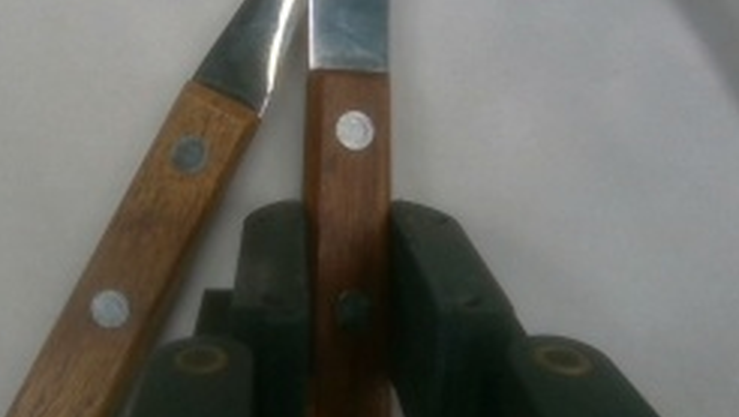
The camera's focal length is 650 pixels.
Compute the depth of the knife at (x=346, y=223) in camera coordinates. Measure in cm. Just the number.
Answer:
9
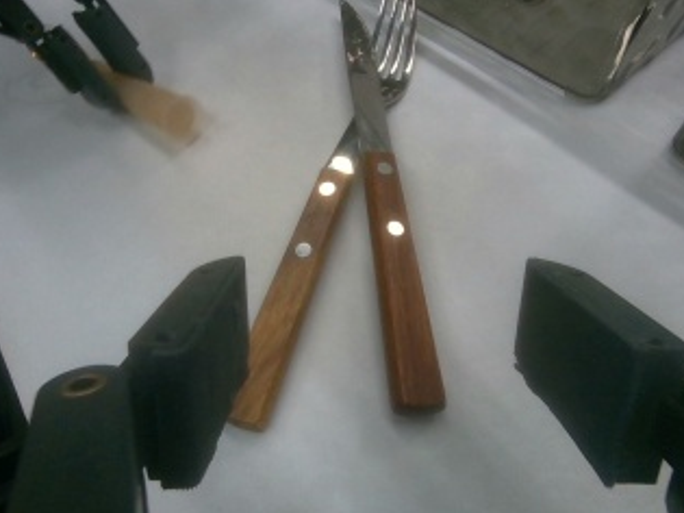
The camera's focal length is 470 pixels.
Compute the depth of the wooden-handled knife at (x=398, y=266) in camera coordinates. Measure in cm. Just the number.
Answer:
16
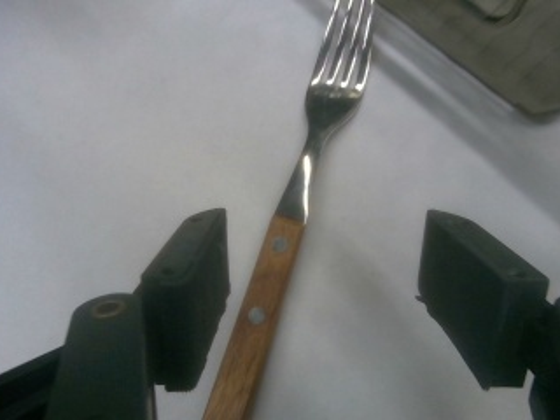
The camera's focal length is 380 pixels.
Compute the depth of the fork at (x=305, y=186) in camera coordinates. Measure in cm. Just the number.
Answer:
15
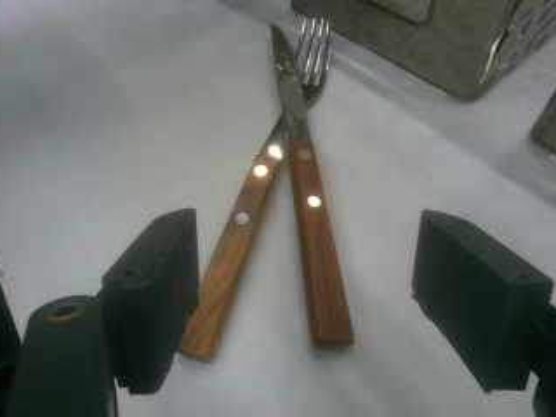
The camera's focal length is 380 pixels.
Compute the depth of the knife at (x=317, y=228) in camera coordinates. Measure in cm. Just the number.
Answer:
16
